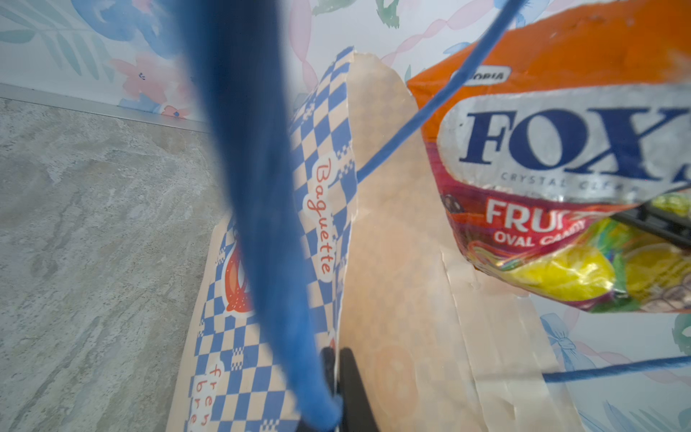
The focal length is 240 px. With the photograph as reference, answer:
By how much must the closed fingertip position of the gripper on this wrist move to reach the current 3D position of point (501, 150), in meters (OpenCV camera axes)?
(0.066, -0.077, 0.003)

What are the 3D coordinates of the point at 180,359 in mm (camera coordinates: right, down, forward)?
(-176, 142, 265)

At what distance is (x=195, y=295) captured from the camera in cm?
29.9

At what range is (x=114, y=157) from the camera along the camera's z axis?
32.3 cm

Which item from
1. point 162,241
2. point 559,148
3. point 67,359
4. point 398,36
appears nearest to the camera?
point 559,148

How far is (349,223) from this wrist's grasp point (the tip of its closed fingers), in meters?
0.052

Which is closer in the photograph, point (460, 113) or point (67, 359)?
point (460, 113)

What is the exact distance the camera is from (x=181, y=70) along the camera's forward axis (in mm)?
364

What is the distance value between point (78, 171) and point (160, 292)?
0.574ft

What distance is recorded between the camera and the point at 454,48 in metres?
0.493

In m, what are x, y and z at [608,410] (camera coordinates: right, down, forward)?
(0.601, 0.395, 0.537)

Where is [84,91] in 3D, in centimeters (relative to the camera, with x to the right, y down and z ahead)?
(-36.0, -17.2, 34.0)

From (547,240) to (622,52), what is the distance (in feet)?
0.200

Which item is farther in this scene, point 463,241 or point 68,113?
point 68,113

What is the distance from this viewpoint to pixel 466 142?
0.105m

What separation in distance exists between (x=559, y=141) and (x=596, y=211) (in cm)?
2.6

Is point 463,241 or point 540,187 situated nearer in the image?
point 540,187

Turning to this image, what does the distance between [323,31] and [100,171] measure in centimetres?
36.6

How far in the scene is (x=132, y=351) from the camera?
0.814 feet

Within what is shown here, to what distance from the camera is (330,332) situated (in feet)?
0.316

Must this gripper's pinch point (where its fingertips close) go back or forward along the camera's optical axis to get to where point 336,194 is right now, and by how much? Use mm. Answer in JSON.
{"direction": "forward", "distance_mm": 21}

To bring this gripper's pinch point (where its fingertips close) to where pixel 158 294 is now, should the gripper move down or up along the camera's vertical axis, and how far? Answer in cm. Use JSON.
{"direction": "down", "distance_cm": 2.9}

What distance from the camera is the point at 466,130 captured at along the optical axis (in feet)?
0.341

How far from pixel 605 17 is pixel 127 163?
0.451 m

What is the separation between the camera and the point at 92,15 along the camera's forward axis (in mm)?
286

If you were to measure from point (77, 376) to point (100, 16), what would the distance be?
1.223ft

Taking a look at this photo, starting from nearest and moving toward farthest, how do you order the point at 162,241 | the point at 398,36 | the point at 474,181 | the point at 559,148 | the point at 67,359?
the point at 559,148 → the point at 474,181 → the point at 67,359 → the point at 162,241 → the point at 398,36
